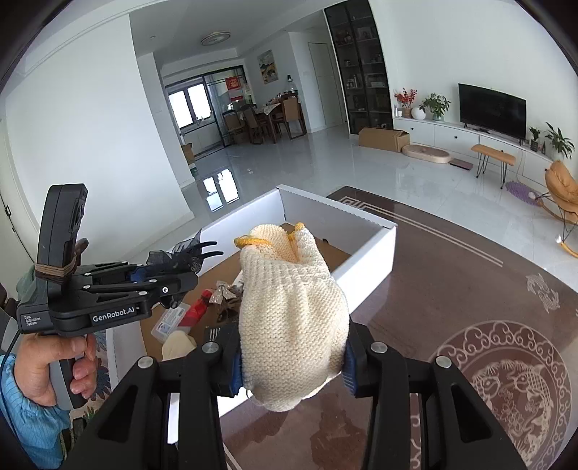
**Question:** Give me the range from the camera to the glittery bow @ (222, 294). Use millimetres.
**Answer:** 360

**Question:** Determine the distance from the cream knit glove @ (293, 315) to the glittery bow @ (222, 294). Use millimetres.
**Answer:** 295

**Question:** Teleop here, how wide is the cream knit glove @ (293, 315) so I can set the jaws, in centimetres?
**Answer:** 5

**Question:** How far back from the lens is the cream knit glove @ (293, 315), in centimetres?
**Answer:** 9

